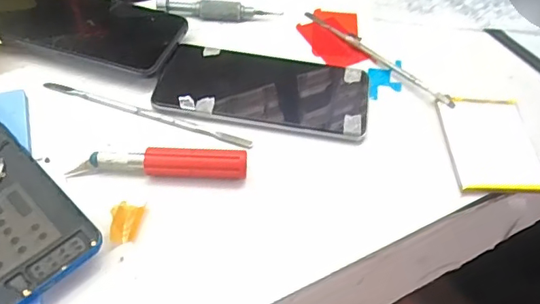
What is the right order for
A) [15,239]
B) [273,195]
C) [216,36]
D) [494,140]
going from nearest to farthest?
1. [15,239]
2. [273,195]
3. [494,140]
4. [216,36]

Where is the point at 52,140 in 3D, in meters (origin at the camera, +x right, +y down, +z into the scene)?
(-0.153, -0.008, 0.370)

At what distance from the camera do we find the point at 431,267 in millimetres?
414

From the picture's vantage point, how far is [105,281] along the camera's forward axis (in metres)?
0.303

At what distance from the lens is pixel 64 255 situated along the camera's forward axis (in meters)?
0.301

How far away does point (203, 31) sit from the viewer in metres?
0.460

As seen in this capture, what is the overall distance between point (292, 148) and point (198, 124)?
71mm

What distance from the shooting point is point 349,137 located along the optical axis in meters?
0.382

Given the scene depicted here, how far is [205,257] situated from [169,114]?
0.120 metres

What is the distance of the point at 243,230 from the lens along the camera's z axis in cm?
33.1

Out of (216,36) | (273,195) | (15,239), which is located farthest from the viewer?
(216,36)

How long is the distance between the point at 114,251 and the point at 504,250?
3.181ft

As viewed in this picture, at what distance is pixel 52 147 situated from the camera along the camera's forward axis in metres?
0.366

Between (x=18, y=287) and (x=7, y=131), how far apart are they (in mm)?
119

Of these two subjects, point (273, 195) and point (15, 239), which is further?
point (273, 195)

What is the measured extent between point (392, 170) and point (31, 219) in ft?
0.771

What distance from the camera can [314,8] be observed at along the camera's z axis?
49.1 centimetres

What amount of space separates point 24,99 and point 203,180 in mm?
152

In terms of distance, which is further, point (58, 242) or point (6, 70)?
point (6, 70)

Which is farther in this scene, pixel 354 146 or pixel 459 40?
pixel 459 40

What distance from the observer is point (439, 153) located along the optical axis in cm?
37.7

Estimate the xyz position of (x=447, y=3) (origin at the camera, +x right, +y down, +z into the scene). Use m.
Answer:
(0.168, -0.141, 0.500)

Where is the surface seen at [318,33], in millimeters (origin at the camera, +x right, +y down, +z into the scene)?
(43, -105, 464)
